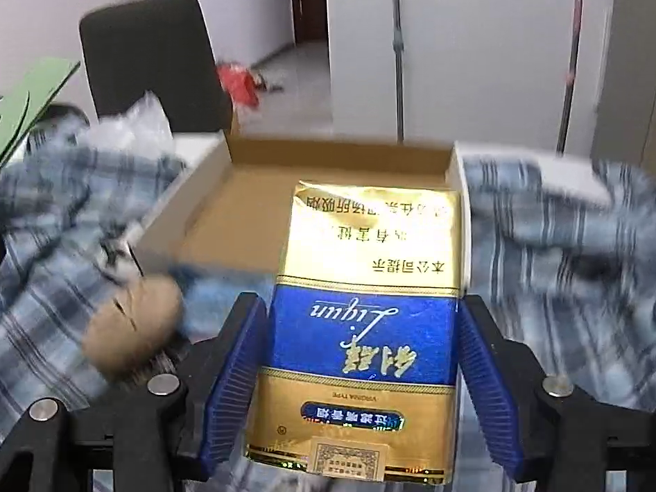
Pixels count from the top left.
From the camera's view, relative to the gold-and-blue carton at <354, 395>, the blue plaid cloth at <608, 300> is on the right.
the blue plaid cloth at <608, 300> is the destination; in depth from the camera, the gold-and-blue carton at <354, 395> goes farther
